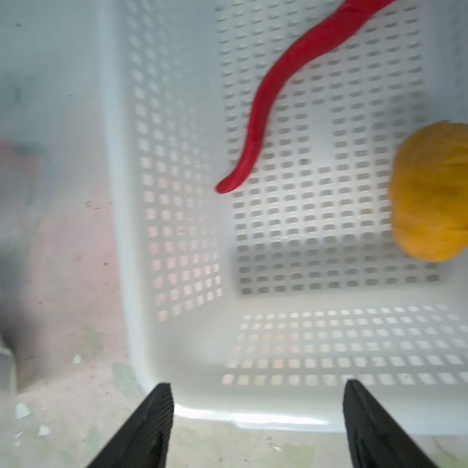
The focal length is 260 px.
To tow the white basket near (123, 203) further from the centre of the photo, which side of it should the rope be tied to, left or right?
Left.
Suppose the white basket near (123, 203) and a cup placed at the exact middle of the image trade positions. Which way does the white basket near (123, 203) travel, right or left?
Right.
